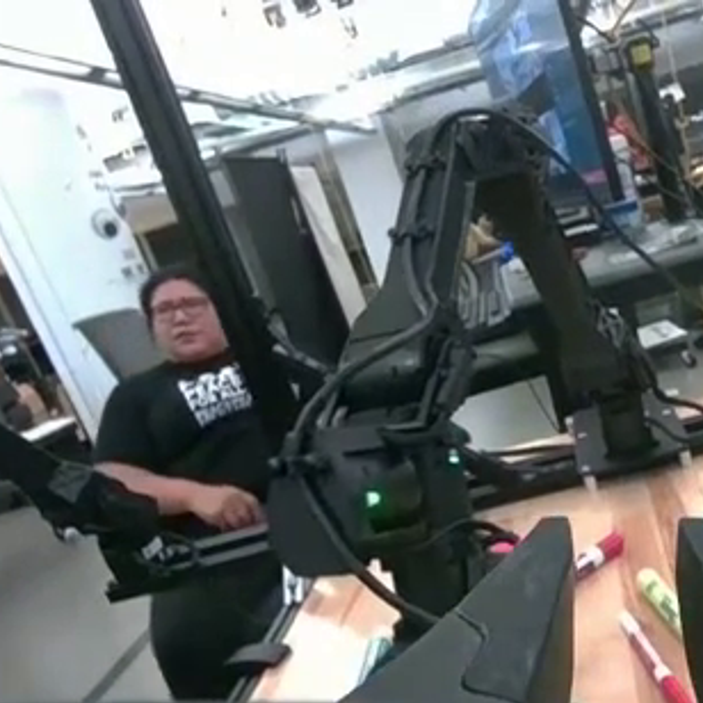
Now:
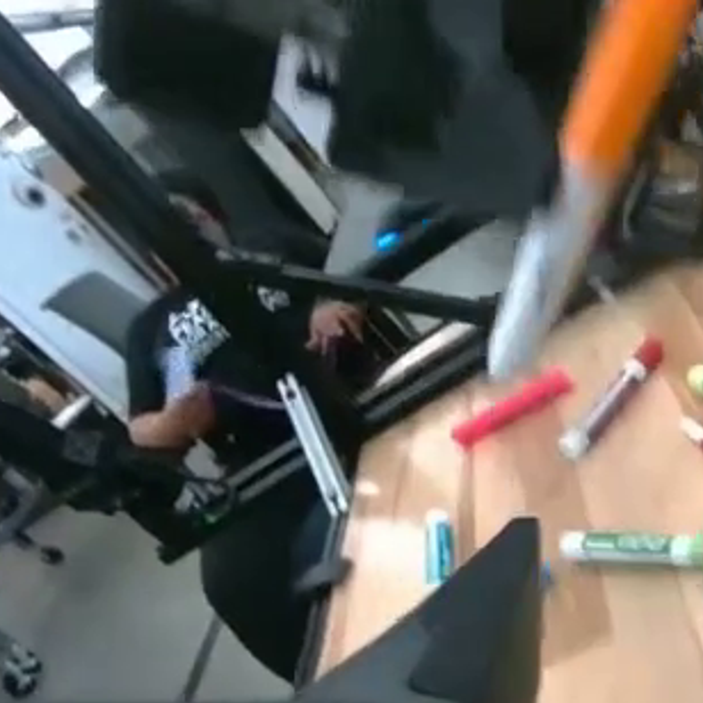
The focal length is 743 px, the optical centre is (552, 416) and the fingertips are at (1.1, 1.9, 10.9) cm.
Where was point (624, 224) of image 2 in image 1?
[627, 426]
